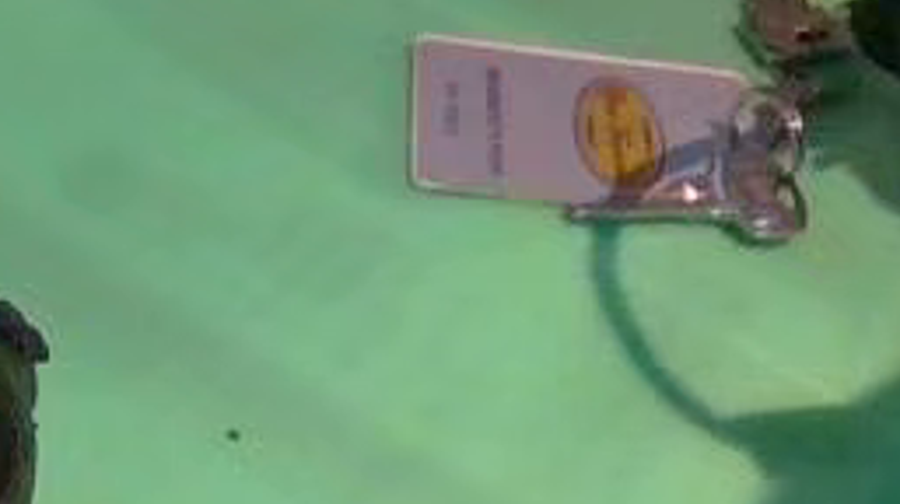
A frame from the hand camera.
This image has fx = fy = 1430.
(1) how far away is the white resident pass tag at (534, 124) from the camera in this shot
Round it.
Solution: 33 cm
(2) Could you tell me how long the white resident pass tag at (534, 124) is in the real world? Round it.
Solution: 7 cm
